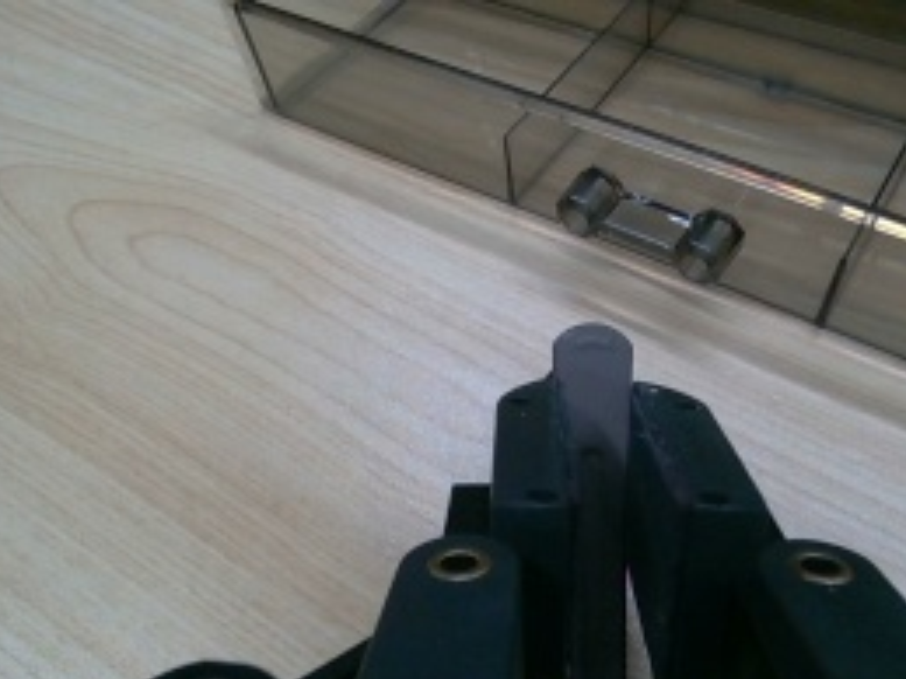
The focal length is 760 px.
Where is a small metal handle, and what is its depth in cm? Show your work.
Location: (676, 236)
Edges: (567, 190), (732, 256)
Apparent size = √((732 − 567)² + (256 − 190)²) = 178 px
Physical size ≈ 3.4 cm
Depth = focal length × physical size ÷ apparent size = 760 × 3.4 ÷ 178 = 14.5 cm
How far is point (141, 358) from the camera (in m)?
0.15
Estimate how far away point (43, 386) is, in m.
0.15
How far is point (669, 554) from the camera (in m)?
0.08
